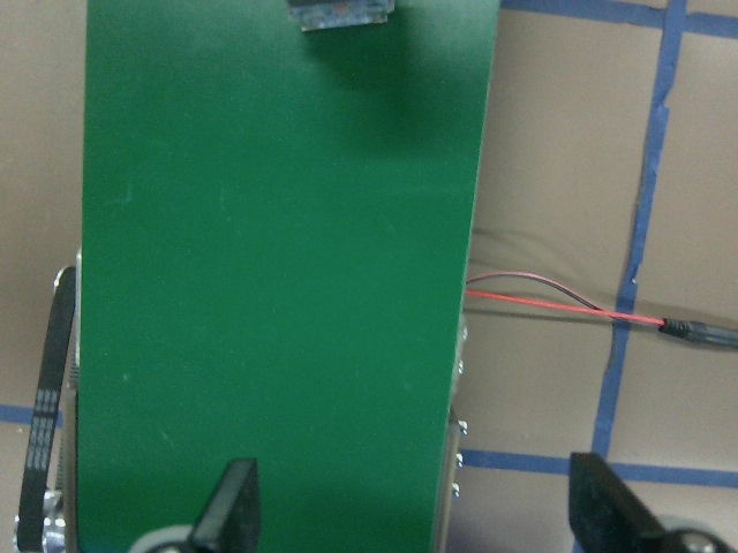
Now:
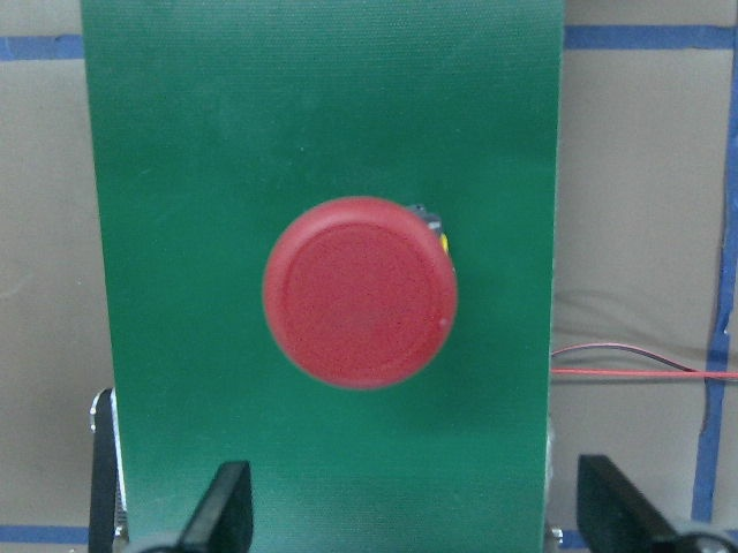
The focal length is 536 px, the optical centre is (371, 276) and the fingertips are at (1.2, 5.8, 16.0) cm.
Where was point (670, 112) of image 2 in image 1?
[601, 77]
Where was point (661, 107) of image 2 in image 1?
[592, 71]
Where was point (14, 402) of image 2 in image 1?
out of view
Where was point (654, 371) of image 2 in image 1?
[565, 305]
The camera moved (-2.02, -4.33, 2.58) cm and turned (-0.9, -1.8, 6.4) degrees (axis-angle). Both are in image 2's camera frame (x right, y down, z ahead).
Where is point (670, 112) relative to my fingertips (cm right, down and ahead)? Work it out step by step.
Match in image 1: (601, 77)
Lens distortion: small
Corrected for the turn = (601, 77) rotated by (0.9, 1.8, -6.4) degrees = (598, 39)
Shift in y = 39 - 112 = -73 px
Pixels from centre = 39 - 276 = -237 px
Depth = (focal length * move down - pixels from centre * move ahead) / shift = (536 * (-4.33) - (-237) * 2.58) / (-73) = (-2320.88 - (-611.46)) / (-73) = -1709.42 / (-73) = 23.4 cm
Right of the camera = (x - centre x) * depth / focal length = (670 - 371) * 23.4 / 536 = 13.1 cm
Down from the camera = (y - centre y) * depth / focal length = (112 - 276) * 23.4 / 536 = -7.2 cm
From the fingertips = (right, down, depth) - fingertips = (13.1, -7.2, 23.4) - (1.2, 5.8, 16.0) = (11.9, -13.0, 7.4) cm
Between the fingers? no
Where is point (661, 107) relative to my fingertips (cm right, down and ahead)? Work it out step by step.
Match in image 1: (592, 71)
Lens distortion: small
Corrected for the turn = (592, 71) rotated by (0.9, 1.8, -6.4) degrees = (588, 34)
Shift in x = 588 - 661 = -73 px
Pixels from centre = 588 - 371 = 217 px
Depth = (focal length * move right - pixels from centre * move ahead) / shift = (536 * (-2.02) - 217 * 2.58) / (-73) = (-1082.72 - 559.86) / (-73) = -1642.58 / (-73) = 22.5 cm
Right of the camera = (x - centre x) * depth / focal length = (661 - 371) * 22.5 / 536 = 12.2 cm
Down from the camera = (y - centre y) * depth / focal length = (107 - 276) * 22.5 / 536 = -7.1 cm
From the fingertips = (right, down, depth) - fingertips = (12.2, -7.1, 22.5) - (1.2, 5.8, 16.0) = (11.0, -12.9, 6.5) cm
Between the fingers? no
